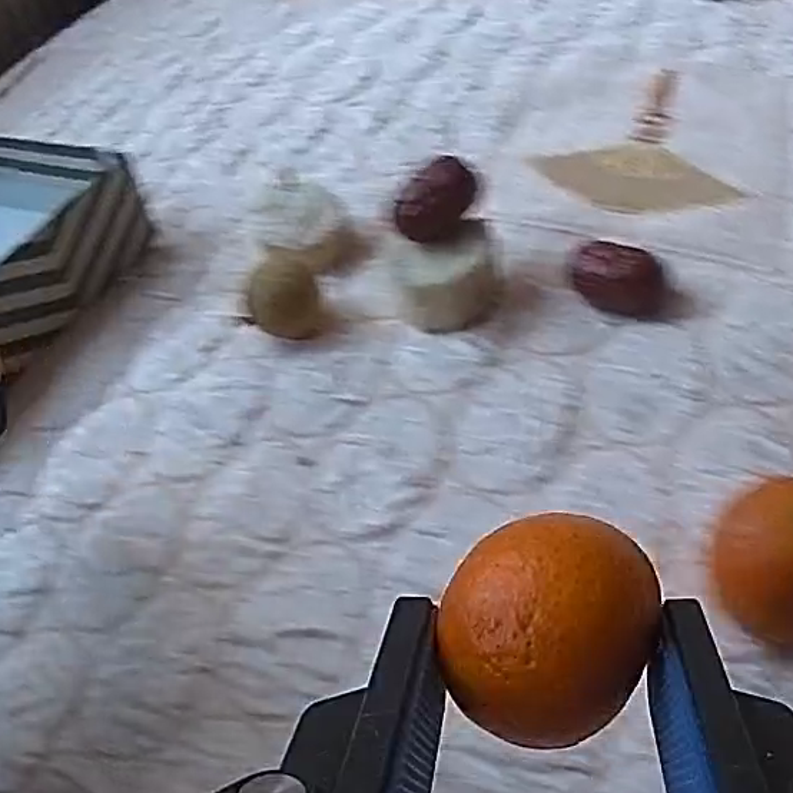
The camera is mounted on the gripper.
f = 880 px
Query: Name the side of the brown fruit at pixel (431, 205) where the orange at pixel (550, 611) isn't, right or left. Answer in JSON.
Result: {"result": "left"}
Query: If the orange at pixel (550, 611) started tipping sideways toward the brown fruit at pixel (431, 205), which side of the orange at pixel (550, 611), left or right as the camera sees it, would need a brace? Answer in JSON.
Result: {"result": "left"}
Query: Working up from the photo's lower edge, would the brown fruit at pixel (431, 205) be met later than the orange at pixel (550, 611)? Answer in JSON.
Result: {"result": "yes"}
Query: If both were the same real size, which would look bigger in the photo: the brown fruit at pixel (431, 205) or the orange at pixel (550, 611)? Answer in JSON.
Result: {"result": "the orange"}
